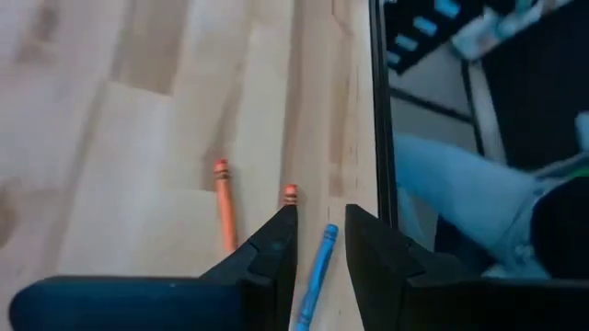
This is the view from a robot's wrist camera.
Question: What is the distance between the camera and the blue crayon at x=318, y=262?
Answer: 218 millimetres.

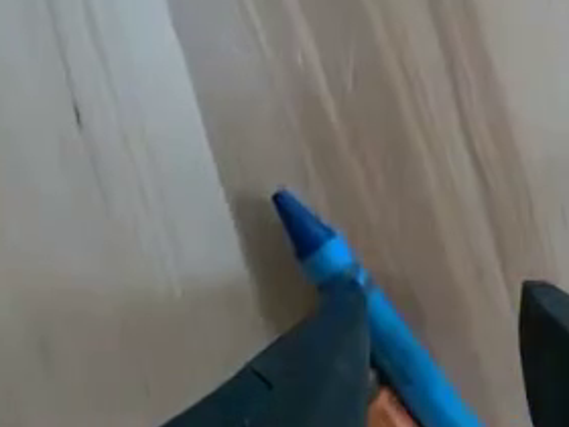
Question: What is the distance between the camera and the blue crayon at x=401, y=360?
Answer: 114 millimetres.

